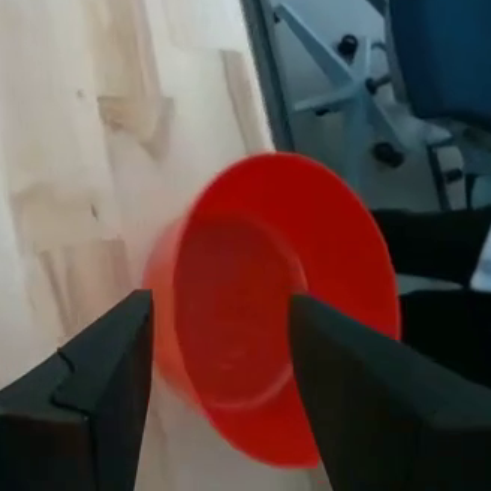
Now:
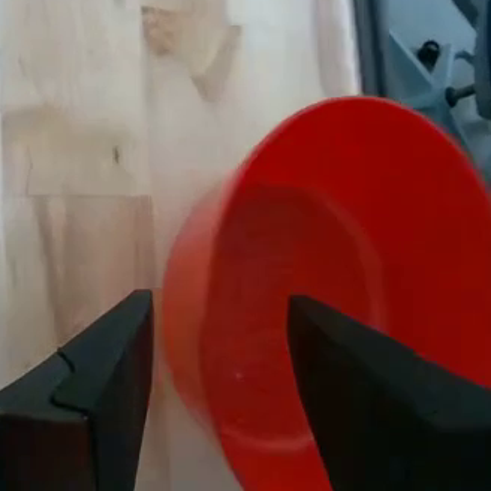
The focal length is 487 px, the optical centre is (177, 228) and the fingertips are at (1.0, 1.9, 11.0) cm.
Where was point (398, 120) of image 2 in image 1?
[301, 168]
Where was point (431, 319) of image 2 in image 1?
[338, 297]
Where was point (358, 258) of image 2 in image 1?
[282, 259]
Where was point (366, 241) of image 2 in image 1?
[285, 247]
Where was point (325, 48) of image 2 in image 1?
[238, 102]
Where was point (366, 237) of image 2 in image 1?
[285, 243]
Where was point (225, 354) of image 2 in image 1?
[195, 346]
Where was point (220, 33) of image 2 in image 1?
[158, 106]
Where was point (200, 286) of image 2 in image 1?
[169, 299]
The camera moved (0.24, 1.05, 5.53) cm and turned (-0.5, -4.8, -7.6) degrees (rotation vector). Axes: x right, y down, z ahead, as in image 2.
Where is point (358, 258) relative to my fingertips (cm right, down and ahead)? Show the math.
In image 1: (282, 259)
Lens distortion: small
Without the rotation = (282, 259) rotated by (0.5, 4.8, 7.6) degrees = (320, 272)
Disparity in x = 320 - 358 = -38 px
Pixels from centre = 320 - 177 = 143 px
Depth = (focal length * move right - pixels from centre * move ahead) / disparity = (487 * 0.24 - 143 * 5.53) / (-38) = (116.88 - 790.79) / (-38) = -673.91 / (-38) = 17.7 cm
Right of the camera = (x - centre x) * depth / focal length = (358 - 177) * 17.7 / 487 = 6.6 cm
Down from the camera = (y - centre y) * depth / focal length = (258 - 228) * 17.7 / 487 = 1.1 cm
From the fingertips = (right, down, depth) - fingertips = (6.6, 1.1, 17.7) - (1.0, 1.9, 11.0) = (5.6, -0.8, 6.7) cm
Between the fingers? no
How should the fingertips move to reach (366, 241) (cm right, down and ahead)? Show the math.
In image 1: (285, 247)
Lens distortion: small
Without the rotation = (285, 247) rotated by (0.5, 4.8, 7.6) degrees = (325, 260)
Disparity in x = 325 - 366 = -41 px
Pixels from centre = 325 - 177 = 148 px
Depth = (focal length * move right - pixels from centre * move ahead) / disparity = (487 * 0.24 - 148 * 5.53) / (-41) = (116.88 - 818.44) / (-41) = -701.56 / (-41) = 17.1 cm
Right of the camera = (x - centre x) * depth / focal length = (366 - 177) * 17.1 / 487 = 6.6 cm
Down from the camera = (y - centre y) * depth / focal length = (241 - 228) * 17.1 / 487 = 0.5 cm
From the fingertips = (right, down, depth) - fingertips = (6.6, 0.5, 17.1) - (1.0, 1.9, 11.0) = (5.6, -1.4, 6.1) cm
Between the fingers? no
